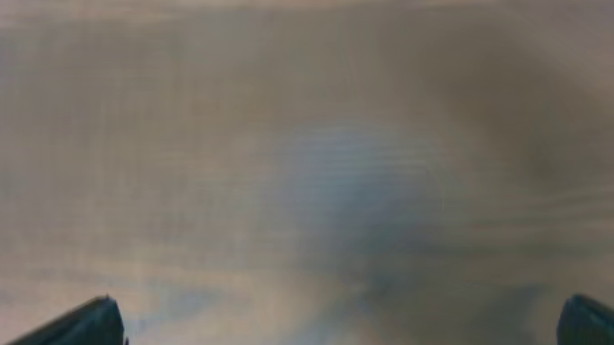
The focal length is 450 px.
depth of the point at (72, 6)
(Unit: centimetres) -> Looks like 30.9 cm.
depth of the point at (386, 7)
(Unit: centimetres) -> Looks like 28.2 cm.
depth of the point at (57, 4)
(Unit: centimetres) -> Looks like 31.1 cm.
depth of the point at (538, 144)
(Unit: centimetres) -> Looks like 23.4 cm.
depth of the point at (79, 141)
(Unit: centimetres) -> Looks like 26.6 cm.
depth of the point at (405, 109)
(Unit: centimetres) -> Looks like 25.1 cm.
